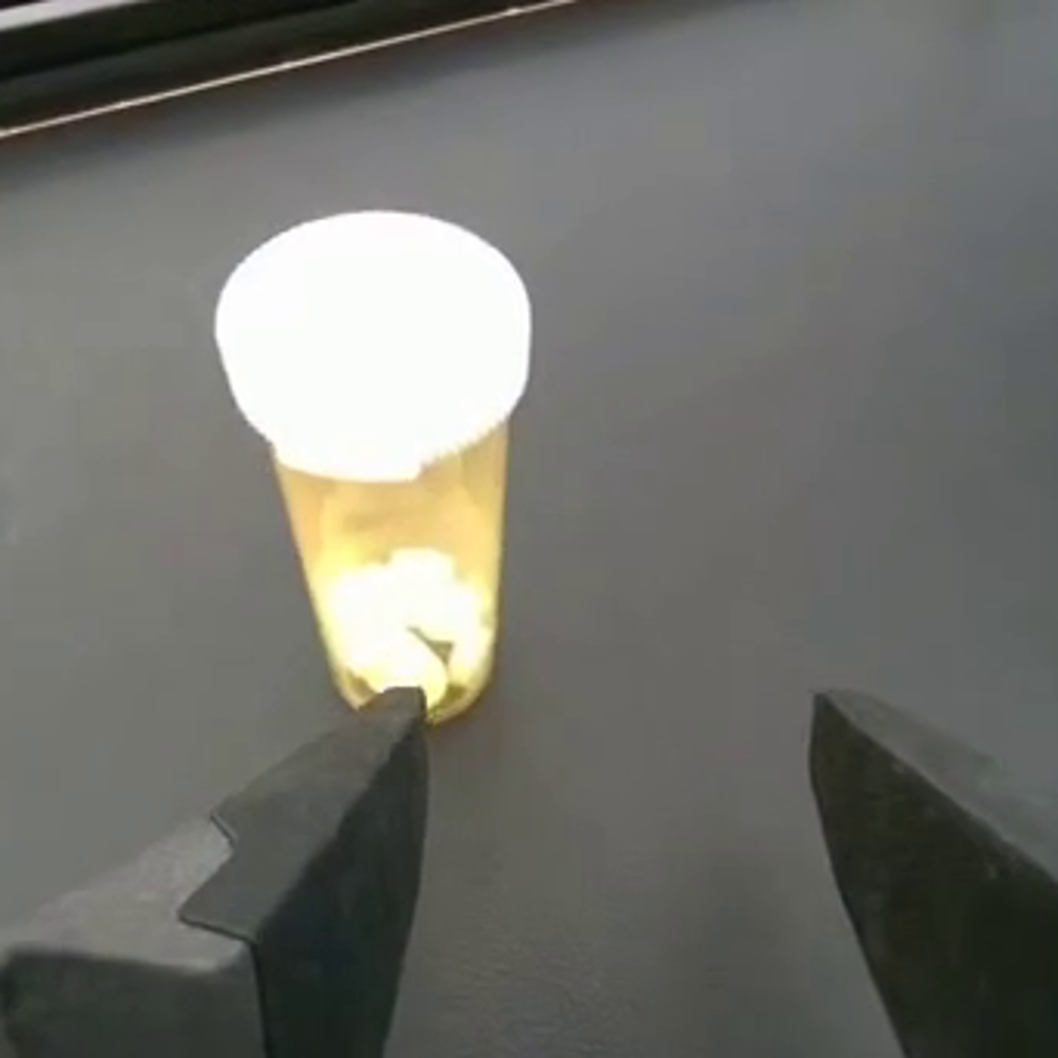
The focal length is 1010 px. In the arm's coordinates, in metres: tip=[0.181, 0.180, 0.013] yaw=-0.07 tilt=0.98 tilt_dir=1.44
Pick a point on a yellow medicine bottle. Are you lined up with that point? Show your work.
Yellow medicine bottle: pixel (385, 465)
Spot straight below the gripper: (580, 822)
Error right in the picture ≈ -0.025 m
Error up in the picture ≈ 0.014 m
Picture right, in the arm's axes = (cos(yaw), sin(yaw)) = (cos(-0.07), sin(-0.07)) = (0.998, -0.070)
Picture up, in the arm's axes = (-sin(yaw), cos(yaw)) = (0.070, 0.998)
Move = error right · picture right + error up · picture up = -0.025 · (0.998, -0.070) + 0.014 · (0.070, 0.998) = (-0.024, 0.016) m
Target = tip + move = (0.181, 0.180) + (-0.024, 0.016) = (0.157, 0.196) m
Length of the move = √((-0.024)² + 0.016²) = 0.029 m
Lined up (within 0.02 m)? 0.029 ≥ 0.02, so no
